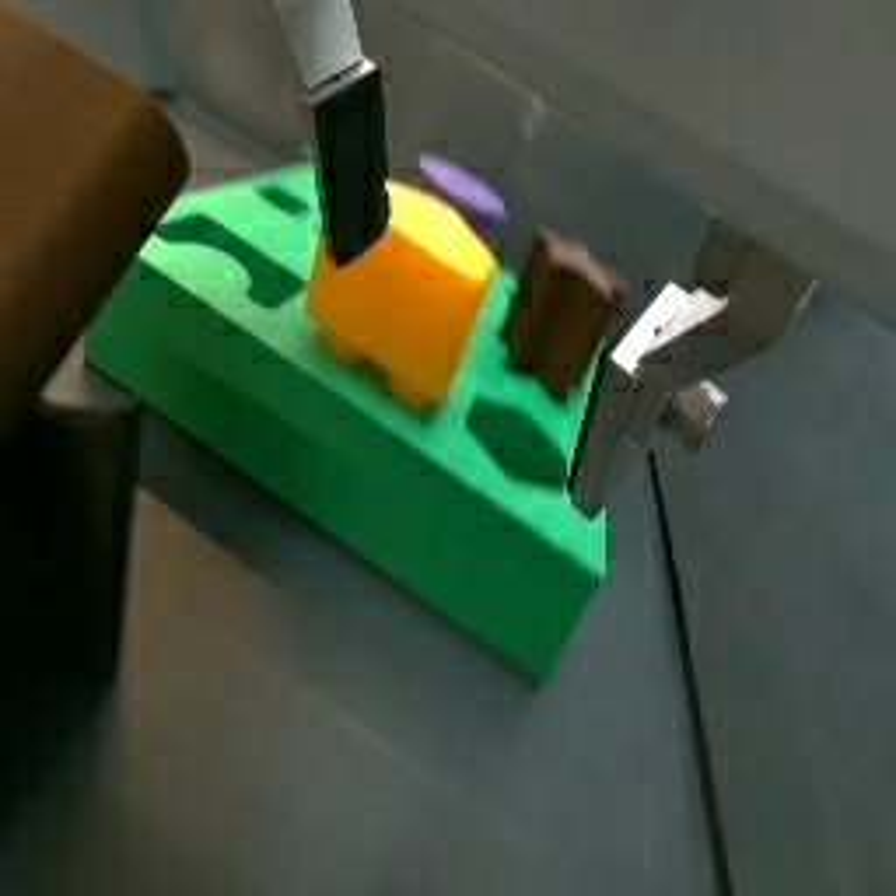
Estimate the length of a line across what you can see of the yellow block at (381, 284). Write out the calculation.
Physical size ≈ 6.2 cm
Edges: (317, 260), (474, 320)
Size in pixels = √((474 − 317)² + (320 − 260)²) = 168 px
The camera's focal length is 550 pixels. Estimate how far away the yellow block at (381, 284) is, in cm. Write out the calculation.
Depth = focal length × physical size / size in pixels = 550 × 6.2 / 168 = 20.3 cm
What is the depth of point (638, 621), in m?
0.285
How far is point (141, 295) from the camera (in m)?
0.221
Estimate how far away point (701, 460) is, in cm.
38.6
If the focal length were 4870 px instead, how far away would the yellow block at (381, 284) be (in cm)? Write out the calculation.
Depth = focal length × physical size / size in pixels = 4870 × 6.2 / 168 = 179.7 cm
